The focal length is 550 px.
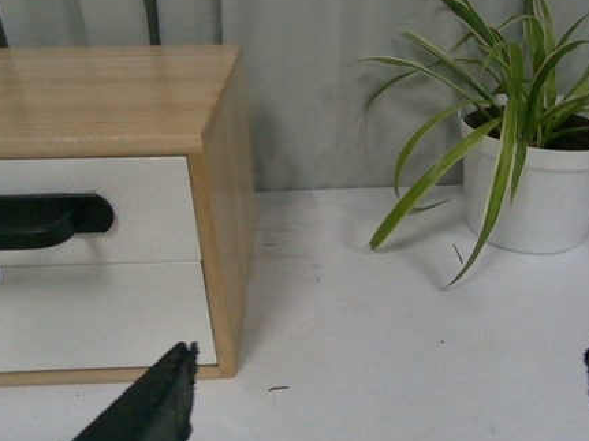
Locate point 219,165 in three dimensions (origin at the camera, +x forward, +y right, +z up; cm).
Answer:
(39.1, -5.3, 3.9)

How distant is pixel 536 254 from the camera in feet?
1.882

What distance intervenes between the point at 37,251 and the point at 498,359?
36.5 centimetres

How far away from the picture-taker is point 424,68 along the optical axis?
580mm

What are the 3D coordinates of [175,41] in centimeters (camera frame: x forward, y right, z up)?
(60.2, -12.9, 19.5)

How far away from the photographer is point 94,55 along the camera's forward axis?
0.535 m

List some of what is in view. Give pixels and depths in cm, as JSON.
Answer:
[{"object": "potted plants", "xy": [530, 164], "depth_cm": 51.1}]

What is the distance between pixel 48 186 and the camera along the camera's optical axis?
13.82 inches

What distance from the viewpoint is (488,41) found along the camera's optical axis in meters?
0.596

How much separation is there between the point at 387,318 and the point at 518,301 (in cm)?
13.1

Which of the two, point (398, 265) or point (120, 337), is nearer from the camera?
point (120, 337)

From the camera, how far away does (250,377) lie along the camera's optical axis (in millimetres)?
445

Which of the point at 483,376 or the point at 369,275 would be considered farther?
the point at 369,275

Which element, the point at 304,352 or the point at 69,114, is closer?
the point at 69,114

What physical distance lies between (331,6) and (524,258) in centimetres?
34.3

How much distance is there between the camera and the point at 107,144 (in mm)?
337

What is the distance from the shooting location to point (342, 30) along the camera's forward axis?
0.604m

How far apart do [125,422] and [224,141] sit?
0.360 meters
